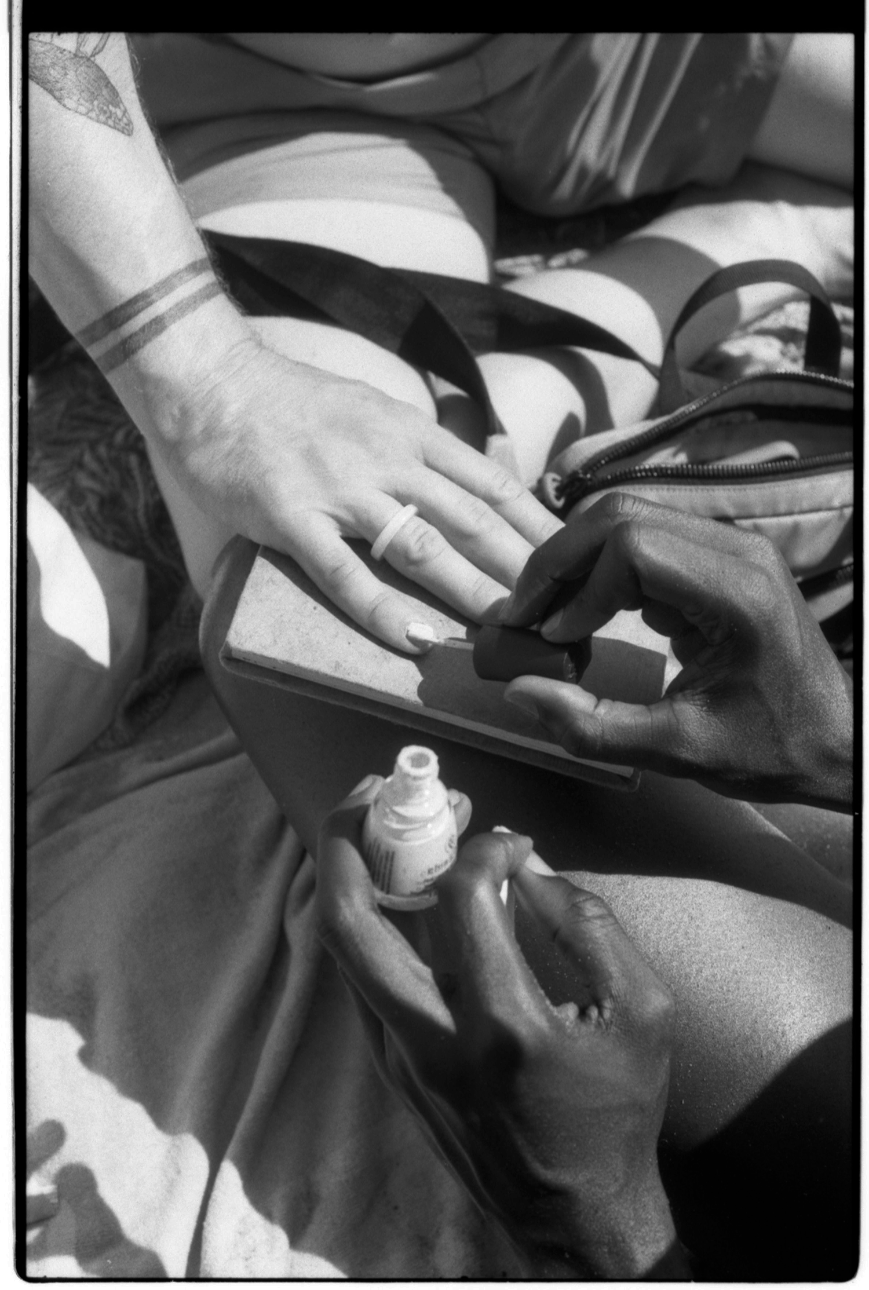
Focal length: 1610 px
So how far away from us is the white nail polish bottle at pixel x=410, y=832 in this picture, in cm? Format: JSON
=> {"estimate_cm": 53.9}
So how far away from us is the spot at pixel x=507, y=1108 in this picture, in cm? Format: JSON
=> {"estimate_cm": 53.0}
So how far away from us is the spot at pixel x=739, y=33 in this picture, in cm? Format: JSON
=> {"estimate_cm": 80.4}
